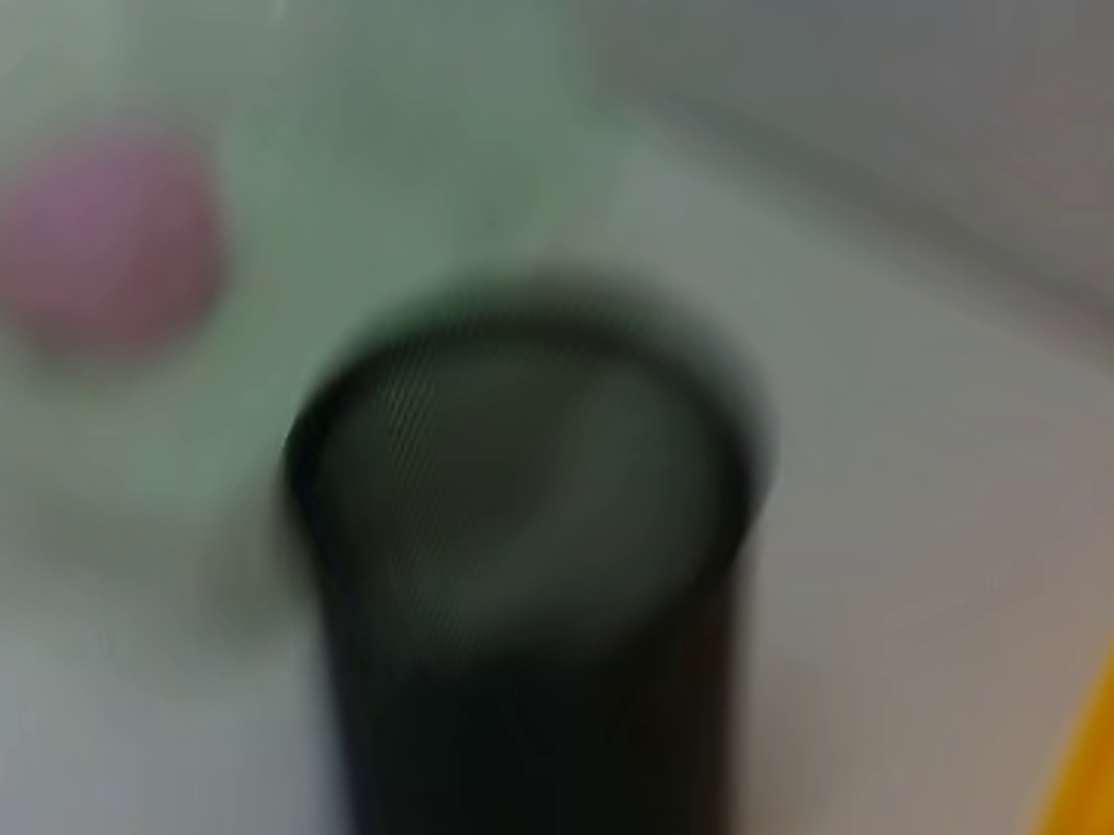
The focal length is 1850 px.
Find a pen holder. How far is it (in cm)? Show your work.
Pixel: (537, 668)
Endpoints: (322, 634), (739, 634)
Size in pixels = 739 - 322 = 417 px
Real size ≈ 7.0 cm
Distance from the camera = focal length * real size / size in pixels = 1850 * 7.0 / 417 = 31.1 cm
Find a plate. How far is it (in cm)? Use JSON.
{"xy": [423, 84], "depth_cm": 51.7}
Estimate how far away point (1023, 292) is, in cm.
48.6
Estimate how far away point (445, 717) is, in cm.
30.3
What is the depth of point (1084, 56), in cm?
44.4
